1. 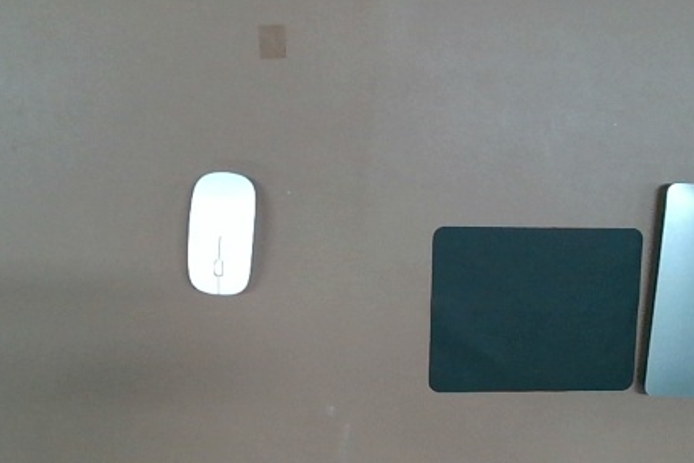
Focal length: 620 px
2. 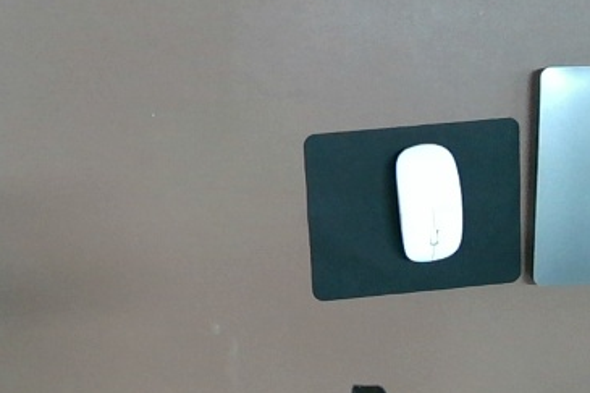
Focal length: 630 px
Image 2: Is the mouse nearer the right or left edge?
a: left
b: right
b

